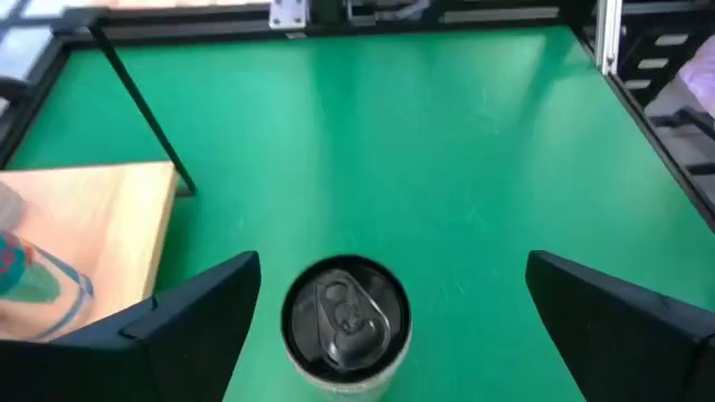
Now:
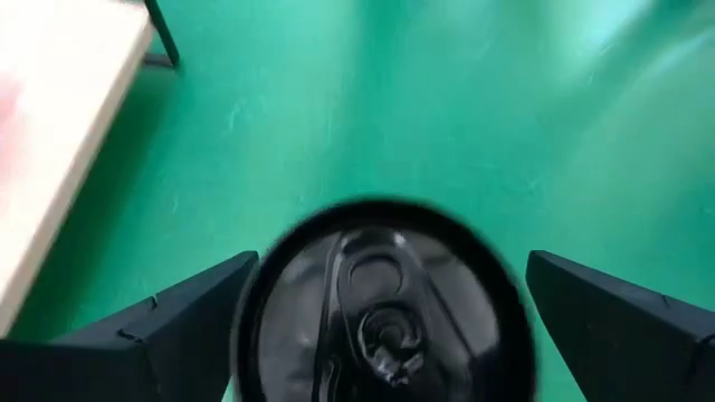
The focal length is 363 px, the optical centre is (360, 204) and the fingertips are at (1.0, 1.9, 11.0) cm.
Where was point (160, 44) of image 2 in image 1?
[182, 181]
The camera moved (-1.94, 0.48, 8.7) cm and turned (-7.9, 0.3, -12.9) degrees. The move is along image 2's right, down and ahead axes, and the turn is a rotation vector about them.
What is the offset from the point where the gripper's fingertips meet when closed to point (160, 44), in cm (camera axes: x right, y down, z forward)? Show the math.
Same point in image 1: (182, 181)
Lens distortion: small
With the camera's turn undone = (182, 181) rotated by (7.9, -0.3, 12.9) degrees = (191, 89)
Shift in y = 89 - 44 = 45 px
Pixels from centre = 89 - 204 = -115 px
Depth = (focal length * move down - pixels from centre * move ahead) / shift = (363 * 0.48 - (-115) * 8.7) / 45 = (174.24 - (-1000.5)) / 45 = 1174.74 / 45 = 26.1 cm
Right of the camera ≈ -14.6 cm
Down from the camera ≈ -11.7 cm
Offset = (right, down, depth) - fingertips = (-14.6, -11.7, 26.1) - (1.0, 1.9, 11.0) = (-15.6, -13.6, 15.1) cm
Would the fingertips close on that exact spot? no
